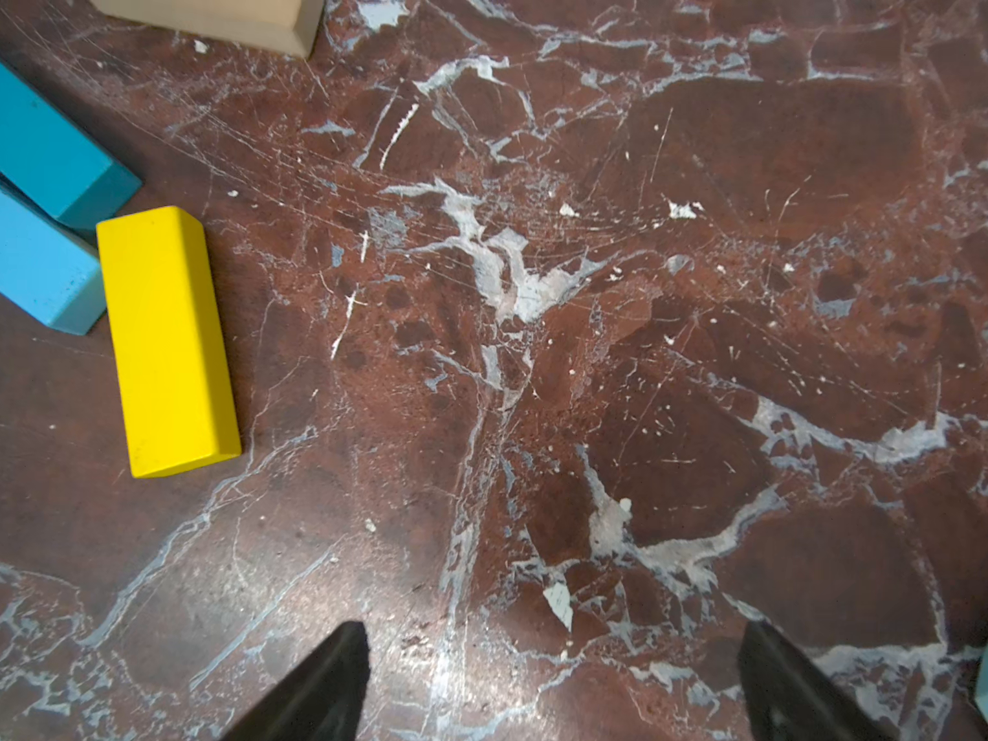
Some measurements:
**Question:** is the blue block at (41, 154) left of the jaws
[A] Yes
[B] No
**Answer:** A

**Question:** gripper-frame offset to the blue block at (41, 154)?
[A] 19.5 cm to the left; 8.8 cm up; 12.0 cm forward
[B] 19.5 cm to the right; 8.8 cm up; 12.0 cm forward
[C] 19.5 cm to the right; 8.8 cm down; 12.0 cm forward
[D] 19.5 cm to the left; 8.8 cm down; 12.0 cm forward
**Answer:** A

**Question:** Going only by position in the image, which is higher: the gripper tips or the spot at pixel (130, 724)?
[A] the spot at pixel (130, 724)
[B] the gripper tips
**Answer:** B

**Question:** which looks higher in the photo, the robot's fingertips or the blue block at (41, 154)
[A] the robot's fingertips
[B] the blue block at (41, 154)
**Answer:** B

